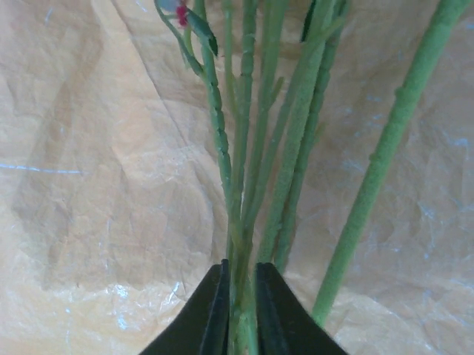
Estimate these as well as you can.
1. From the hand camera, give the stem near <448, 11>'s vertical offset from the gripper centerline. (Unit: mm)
82 millimetres up
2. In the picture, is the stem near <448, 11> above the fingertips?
yes
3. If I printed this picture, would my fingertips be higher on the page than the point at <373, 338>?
yes
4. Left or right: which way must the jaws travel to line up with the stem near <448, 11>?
right
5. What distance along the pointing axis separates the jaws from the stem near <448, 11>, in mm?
62 millimetres
